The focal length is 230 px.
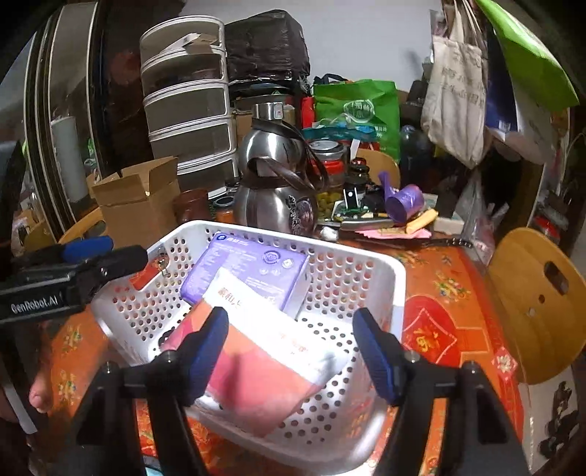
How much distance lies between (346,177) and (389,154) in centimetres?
50.8

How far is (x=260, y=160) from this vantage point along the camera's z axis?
1.074 feet

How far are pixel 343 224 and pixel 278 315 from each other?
0.299m

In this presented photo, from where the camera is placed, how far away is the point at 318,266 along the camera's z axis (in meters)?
0.267

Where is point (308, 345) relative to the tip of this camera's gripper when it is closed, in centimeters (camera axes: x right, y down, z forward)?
(1.4, 4.2, 4.8)

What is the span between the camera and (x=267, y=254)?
236 mm

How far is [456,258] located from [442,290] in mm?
126

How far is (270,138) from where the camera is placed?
12.73 inches

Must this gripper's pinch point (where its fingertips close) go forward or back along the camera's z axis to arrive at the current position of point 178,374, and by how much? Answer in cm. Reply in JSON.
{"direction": "back", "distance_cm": 6.4}

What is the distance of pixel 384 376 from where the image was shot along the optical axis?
73 millimetres

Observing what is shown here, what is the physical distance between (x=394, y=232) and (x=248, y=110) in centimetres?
74.3

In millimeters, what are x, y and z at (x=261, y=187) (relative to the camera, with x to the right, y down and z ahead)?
(-46, -106, 357)

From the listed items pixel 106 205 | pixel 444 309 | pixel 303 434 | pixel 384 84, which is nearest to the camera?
pixel 303 434

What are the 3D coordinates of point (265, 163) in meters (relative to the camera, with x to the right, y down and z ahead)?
(-0.038, -0.136, 0.328)

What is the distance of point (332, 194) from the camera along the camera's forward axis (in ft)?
1.576

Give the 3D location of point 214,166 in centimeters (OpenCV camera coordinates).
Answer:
(-19.2, -21.7, 52.1)

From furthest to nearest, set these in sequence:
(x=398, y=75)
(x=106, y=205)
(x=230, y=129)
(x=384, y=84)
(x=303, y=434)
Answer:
(x=398, y=75) → (x=384, y=84) → (x=230, y=129) → (x=106, y=205) → (x=303, y=434)

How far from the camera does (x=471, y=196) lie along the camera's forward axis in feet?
1.745

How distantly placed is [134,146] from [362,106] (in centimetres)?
112.8

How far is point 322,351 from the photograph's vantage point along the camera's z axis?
0.174 metres

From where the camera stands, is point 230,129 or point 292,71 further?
point 292,71

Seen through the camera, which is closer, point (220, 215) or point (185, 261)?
point (185, 261)

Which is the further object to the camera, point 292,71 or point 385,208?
point 292,71

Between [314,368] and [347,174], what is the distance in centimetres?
46.4

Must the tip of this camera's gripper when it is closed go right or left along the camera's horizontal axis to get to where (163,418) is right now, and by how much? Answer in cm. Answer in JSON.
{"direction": "left", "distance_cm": 3.9}

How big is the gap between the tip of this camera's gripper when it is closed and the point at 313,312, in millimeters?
185

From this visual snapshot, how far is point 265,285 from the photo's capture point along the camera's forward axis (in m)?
0.214
